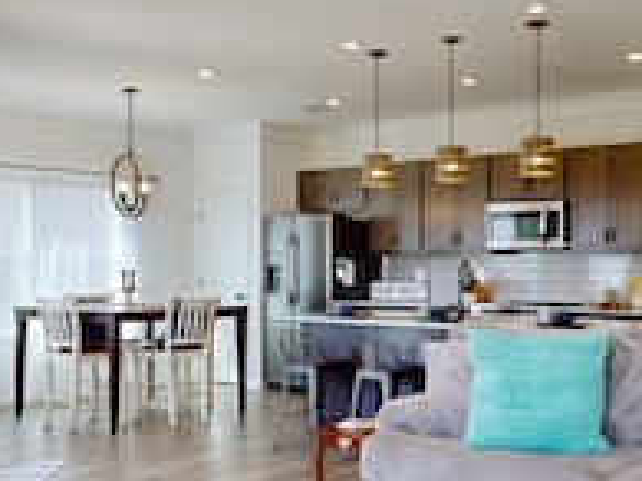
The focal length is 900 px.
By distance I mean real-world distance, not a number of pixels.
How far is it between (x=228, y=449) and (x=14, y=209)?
3.52 metres

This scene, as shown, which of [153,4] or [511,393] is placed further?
[153,4]

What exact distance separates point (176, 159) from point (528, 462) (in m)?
6.93

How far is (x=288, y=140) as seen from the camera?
9486 mm

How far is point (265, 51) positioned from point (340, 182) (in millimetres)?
2973

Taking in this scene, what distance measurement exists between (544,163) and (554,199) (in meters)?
1.82

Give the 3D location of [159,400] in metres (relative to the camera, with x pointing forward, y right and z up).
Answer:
(8.34, -1.42, -1.45)

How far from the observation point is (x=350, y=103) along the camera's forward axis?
8.13 meters

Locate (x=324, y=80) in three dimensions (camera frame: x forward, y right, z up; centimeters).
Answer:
(712, 6, 124)

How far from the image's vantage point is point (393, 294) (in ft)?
28.0

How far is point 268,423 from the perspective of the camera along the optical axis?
282 inches

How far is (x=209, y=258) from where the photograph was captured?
9661 millimetres

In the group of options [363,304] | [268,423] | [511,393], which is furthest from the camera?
[363,304]

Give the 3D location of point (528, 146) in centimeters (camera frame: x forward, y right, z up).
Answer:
(572, 135, 60)

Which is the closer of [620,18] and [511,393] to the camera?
[511,393]

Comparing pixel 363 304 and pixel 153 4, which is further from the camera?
pixel 363 304

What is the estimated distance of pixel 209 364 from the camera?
25.2 feet

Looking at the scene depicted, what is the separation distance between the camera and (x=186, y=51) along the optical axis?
6.18 m

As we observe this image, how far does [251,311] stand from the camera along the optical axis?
9.17 metres

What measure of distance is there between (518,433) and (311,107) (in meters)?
5.26

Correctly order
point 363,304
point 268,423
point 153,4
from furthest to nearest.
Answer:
point 363,304 → point 268,423 → point 153,4

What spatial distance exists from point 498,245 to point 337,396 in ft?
7.40

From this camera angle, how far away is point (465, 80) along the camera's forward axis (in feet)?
23.0
